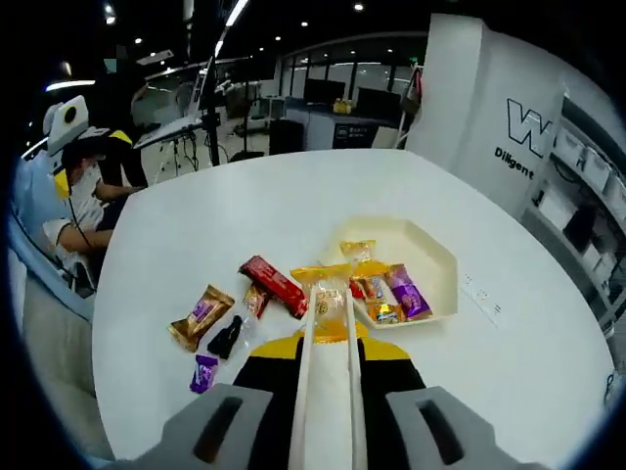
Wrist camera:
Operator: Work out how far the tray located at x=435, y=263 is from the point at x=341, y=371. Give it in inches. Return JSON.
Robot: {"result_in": 9.1}
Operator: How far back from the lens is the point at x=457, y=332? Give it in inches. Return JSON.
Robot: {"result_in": 8.9}
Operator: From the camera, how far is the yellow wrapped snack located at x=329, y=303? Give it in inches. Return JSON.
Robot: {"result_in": 5.3}
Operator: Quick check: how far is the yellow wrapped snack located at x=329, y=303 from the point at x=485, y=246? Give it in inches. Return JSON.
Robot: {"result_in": 18.3}
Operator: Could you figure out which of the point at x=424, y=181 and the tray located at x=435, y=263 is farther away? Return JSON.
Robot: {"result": "point at x=424, y=181"}
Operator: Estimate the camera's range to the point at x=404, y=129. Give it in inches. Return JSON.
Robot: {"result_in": 85.1}
